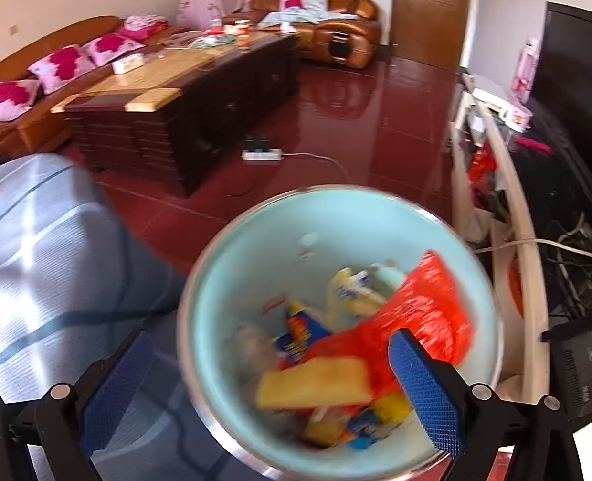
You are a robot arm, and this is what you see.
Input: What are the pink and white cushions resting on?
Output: On the brown sofa
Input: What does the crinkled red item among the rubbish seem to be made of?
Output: It seems to be made of thin plastic, like a bag.
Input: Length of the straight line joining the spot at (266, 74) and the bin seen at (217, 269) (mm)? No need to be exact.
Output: 1483 millimeters
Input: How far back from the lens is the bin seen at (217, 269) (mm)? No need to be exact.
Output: 203 millimeters
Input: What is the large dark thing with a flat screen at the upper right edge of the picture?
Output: It looks like a television.
